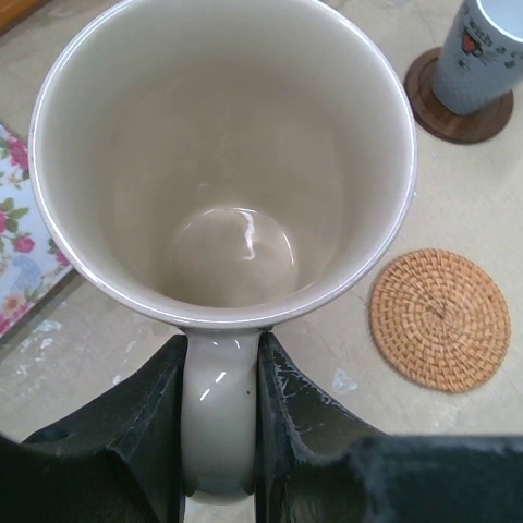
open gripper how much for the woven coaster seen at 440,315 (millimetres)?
99
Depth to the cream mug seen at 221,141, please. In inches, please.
6.4
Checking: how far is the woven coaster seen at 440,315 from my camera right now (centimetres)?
32.1
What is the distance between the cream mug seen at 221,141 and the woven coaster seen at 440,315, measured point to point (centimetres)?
22.6
